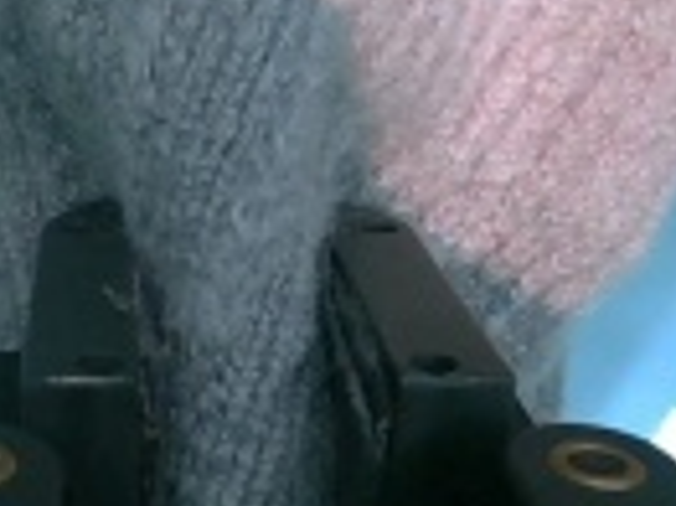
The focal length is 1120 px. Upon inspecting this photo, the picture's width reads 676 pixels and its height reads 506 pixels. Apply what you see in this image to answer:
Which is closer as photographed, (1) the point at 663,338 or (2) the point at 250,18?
(2) the point at 250,18

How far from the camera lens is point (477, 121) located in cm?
11.3

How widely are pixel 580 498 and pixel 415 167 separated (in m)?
0.047

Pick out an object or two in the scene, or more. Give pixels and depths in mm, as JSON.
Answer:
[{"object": "pink cuff", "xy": [503, 80], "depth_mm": 114}]

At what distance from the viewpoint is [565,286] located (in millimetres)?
121

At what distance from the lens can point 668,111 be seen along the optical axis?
0.121m

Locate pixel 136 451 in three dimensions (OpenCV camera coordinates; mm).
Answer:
(-14, 14, 79)

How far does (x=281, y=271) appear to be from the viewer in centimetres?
9.4

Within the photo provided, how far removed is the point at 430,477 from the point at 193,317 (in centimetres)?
2.3

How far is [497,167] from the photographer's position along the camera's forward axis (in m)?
0.114

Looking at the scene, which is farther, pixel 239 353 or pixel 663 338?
pixel 663 338

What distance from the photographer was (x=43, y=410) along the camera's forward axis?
7.6 cm

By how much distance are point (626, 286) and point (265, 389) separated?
11.4cm

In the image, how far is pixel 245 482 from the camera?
0.087m

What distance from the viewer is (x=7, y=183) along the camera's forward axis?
10.9 cm

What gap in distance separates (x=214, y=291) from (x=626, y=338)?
0.113 meters

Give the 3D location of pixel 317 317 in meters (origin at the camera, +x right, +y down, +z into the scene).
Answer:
(-0.002, 0.005, 0.095)
